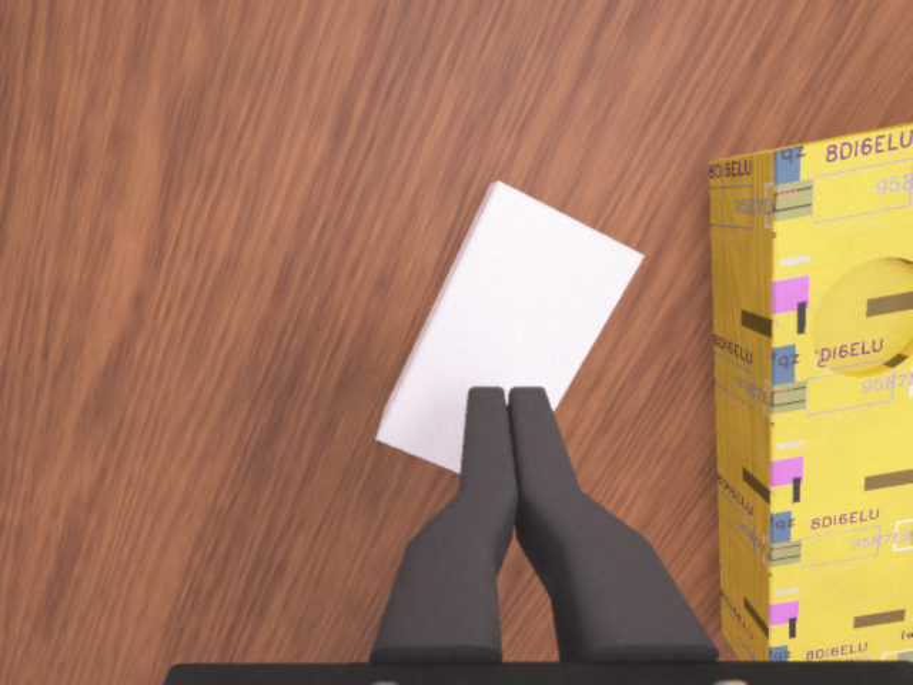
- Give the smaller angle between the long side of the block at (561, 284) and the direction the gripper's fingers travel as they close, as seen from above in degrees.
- around 64 degrees
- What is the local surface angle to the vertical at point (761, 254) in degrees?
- around 0 degrees
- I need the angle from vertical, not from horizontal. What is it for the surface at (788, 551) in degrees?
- around 90 degrees
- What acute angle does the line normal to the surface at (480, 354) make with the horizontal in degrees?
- around 90 degrees
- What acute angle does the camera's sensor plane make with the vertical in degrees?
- around 73 degrees
